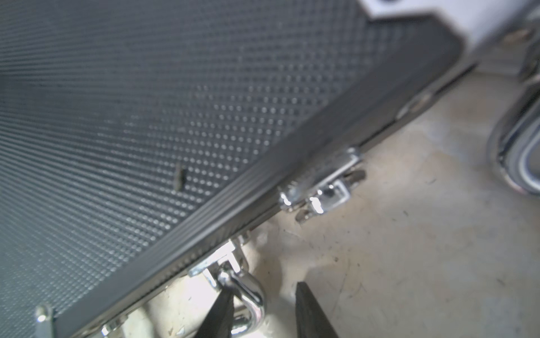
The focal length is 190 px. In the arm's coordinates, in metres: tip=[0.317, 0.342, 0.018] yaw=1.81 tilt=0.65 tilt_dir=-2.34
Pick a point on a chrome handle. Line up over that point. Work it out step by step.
Chrome handle: at (251, 292)
Going straight down, the gripper lands at: (272, 278)
Gap right in the picture ≈ -0.008 m
Gap up in the picture ≈ -0.004 m
Picture right, in the arm's axes = (cos(yaw), sin(yaw)) = (cos(1.81), sin(1.81)) = (-0.237, 0.972)
Picture up, in the arm's axes = (-sin(yaw), cos(yaw)) = (-0.972, -0.237)
Move = gap right * picture right + gap up * picture up = -0.008 * (-0.237, 0.972) + (-0.004) * (-0.972, -0.237) = (0.006, -0.007) m
Target = tip + move = (0.317, 0.342) + (0.006, -0.007) = (0.323, 0.335) m
Distance to move = sqrt(0.006^2 + (-0.007)^2) = 0.009 m
Lined up before moving (within 0.02 m)? 0.009 < 0.02, so yes
